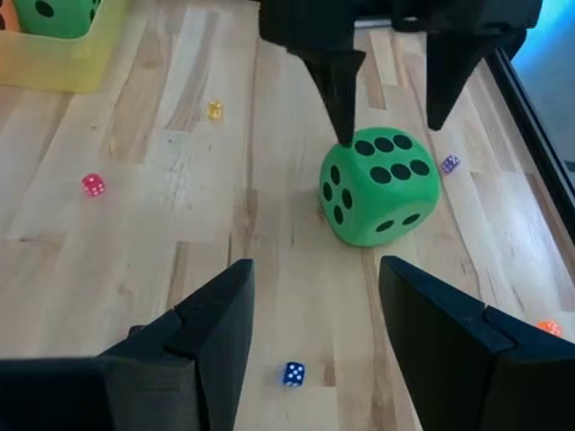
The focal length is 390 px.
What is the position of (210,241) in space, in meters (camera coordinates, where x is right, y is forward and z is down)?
(-0.066, 0.335, 0.022)

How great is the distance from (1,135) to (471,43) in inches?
15.87

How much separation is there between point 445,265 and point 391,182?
118mm

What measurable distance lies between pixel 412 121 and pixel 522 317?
25.0 cm

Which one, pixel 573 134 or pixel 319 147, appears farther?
pixel 573 134

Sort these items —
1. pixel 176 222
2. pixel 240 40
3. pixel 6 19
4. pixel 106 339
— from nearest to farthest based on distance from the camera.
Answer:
pixel 106 339, pixel 176 222, pixel 6 19, pixel 240 40

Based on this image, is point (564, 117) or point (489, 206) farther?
point (564, 117)

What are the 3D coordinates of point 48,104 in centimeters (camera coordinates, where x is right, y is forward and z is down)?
(-24.0, 38.7, -11.1)

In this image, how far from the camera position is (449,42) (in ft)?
0.918

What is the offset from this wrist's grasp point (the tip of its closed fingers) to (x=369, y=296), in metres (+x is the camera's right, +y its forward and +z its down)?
(0.060, 0.224, 0.051)

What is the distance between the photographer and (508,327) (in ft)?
0.218

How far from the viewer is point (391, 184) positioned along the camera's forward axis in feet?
0.985

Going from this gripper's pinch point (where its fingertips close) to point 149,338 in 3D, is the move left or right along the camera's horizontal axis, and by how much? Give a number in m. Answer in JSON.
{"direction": "left", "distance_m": 0.033}

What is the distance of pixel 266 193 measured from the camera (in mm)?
374

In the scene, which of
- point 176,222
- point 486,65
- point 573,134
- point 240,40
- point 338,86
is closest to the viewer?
point 338,86

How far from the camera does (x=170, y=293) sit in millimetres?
303

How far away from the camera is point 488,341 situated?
2.42 inches

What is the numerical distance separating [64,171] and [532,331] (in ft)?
1.232

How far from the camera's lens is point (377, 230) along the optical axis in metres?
0.328

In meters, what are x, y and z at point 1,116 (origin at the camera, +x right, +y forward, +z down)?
(-0.273, 0.368, -0.094)

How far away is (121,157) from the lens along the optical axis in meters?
0.367

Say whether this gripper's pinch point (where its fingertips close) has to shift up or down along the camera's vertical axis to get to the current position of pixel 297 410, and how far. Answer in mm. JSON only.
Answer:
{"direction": "down", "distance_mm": 119}

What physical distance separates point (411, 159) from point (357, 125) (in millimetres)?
146

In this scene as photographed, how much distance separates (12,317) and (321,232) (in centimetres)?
24.9

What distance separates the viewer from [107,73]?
1.399 ft

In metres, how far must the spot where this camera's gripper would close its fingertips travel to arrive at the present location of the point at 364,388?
0.218

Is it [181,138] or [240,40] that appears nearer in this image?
[181,138]
